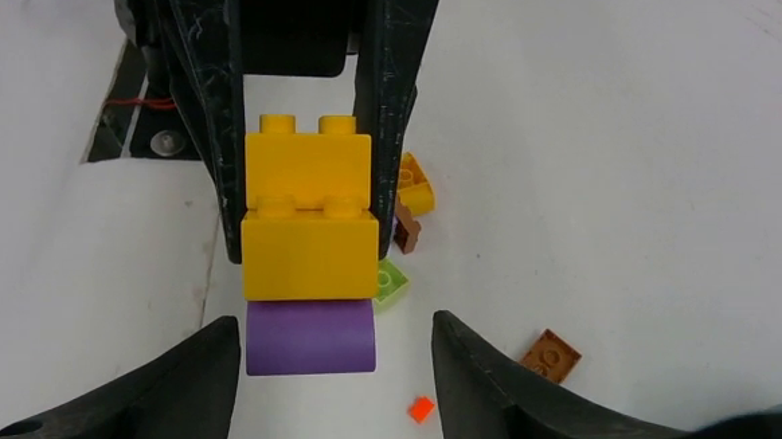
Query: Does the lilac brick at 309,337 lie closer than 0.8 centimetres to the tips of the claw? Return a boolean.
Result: False
